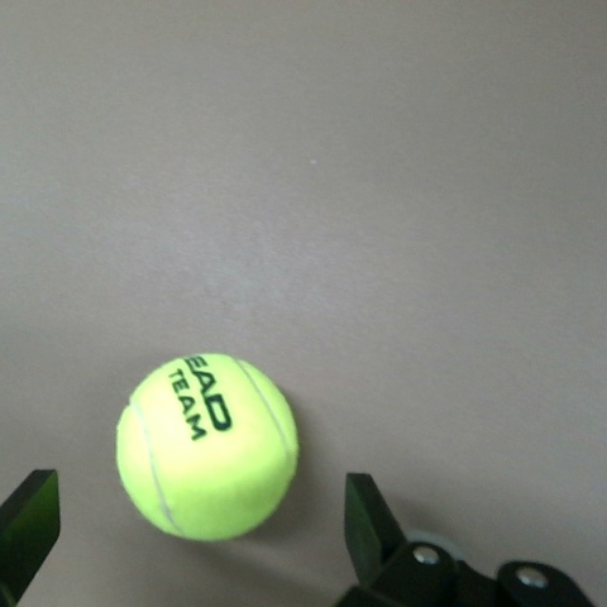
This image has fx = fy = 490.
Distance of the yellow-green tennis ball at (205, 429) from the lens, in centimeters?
That's 16.9 centimeters.

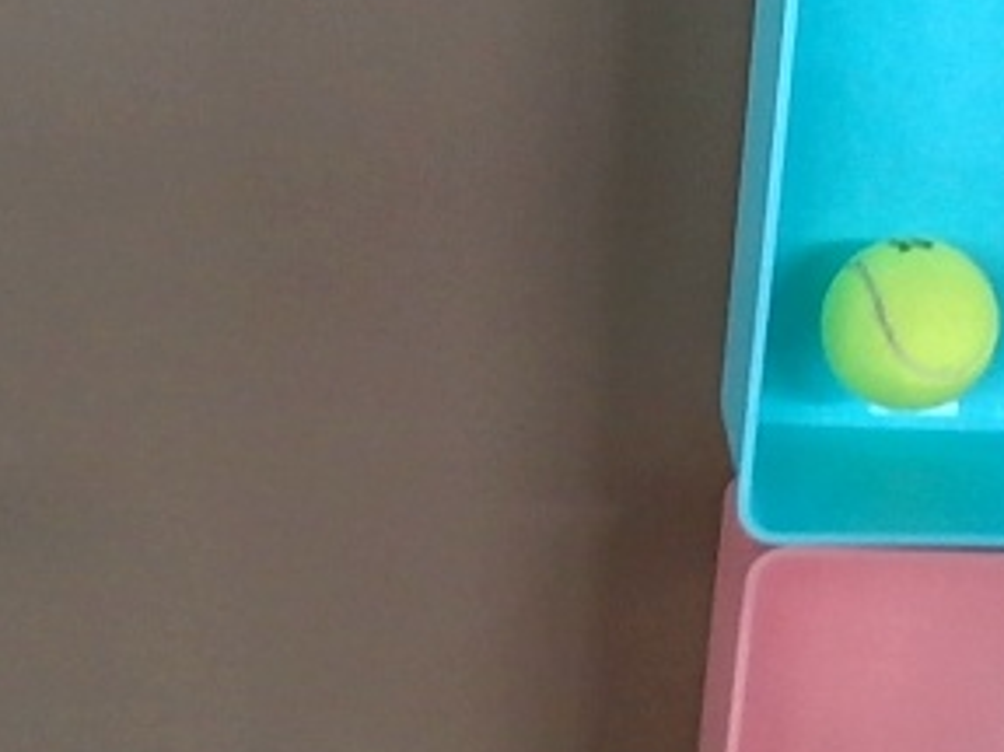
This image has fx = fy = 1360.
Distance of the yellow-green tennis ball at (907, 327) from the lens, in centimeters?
That's 48.9 centimeters.

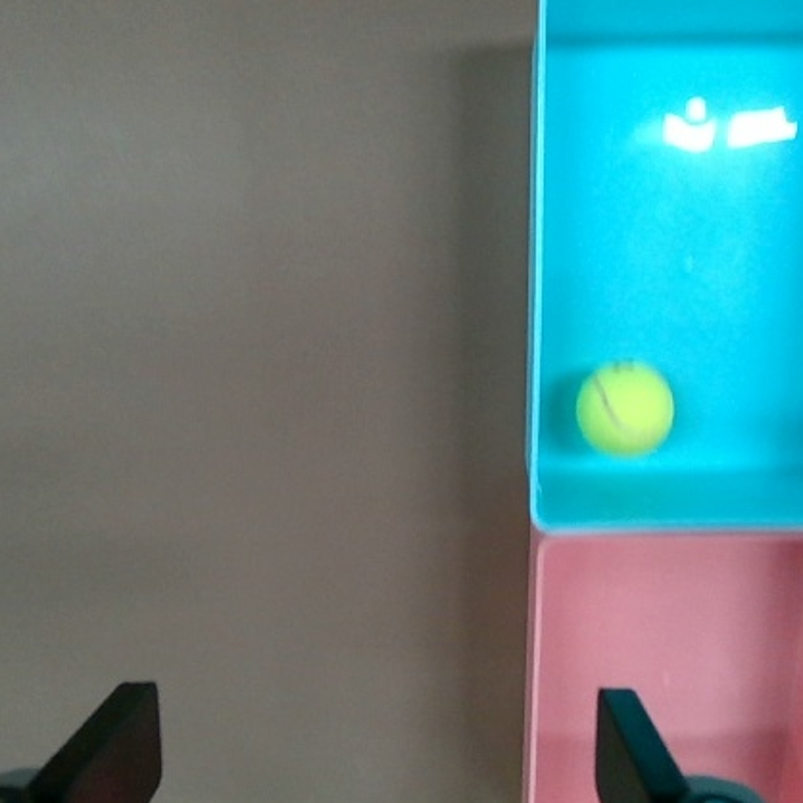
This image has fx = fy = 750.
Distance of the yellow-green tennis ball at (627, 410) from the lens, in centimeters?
That's 48.7 centimeters.

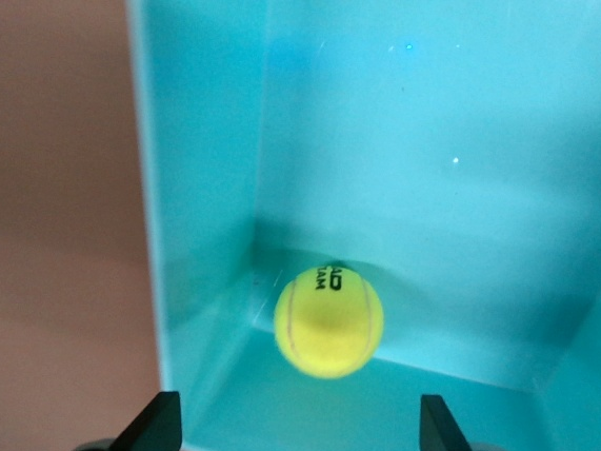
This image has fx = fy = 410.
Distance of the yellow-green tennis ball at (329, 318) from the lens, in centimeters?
That's 21.8 centimeters.

